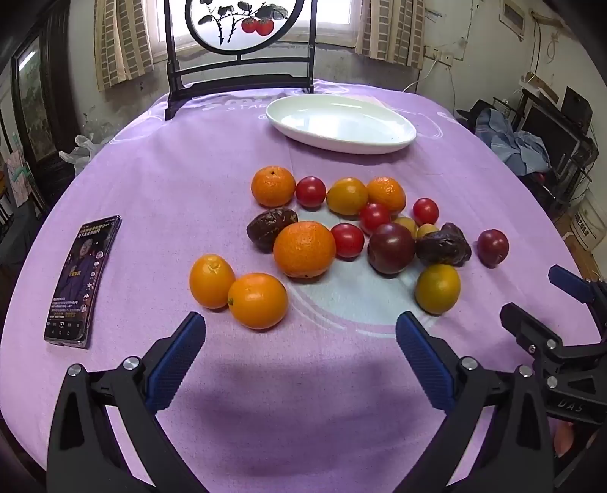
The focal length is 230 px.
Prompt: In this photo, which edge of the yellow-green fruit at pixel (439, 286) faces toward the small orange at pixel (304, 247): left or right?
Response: left

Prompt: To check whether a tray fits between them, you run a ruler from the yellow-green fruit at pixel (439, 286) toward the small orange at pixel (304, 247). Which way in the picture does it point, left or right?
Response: left

